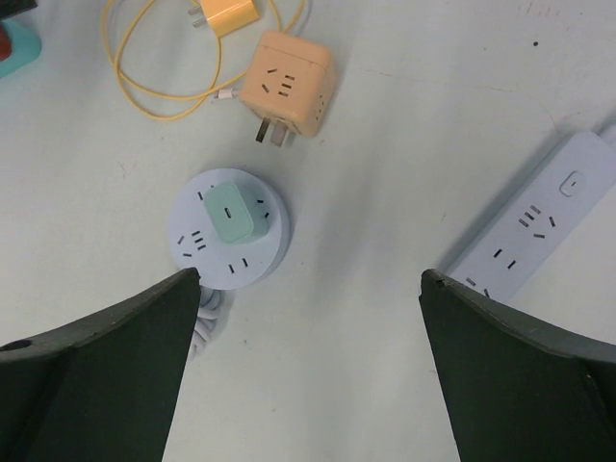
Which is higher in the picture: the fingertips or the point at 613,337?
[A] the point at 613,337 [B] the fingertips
B
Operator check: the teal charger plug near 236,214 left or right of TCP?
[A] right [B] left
B
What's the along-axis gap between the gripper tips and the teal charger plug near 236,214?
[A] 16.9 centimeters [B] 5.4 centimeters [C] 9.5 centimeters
C
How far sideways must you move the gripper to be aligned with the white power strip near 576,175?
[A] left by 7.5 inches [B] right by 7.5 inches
B
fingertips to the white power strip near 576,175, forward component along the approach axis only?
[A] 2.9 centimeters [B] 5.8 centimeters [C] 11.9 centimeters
C
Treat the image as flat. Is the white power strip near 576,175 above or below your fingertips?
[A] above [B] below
A
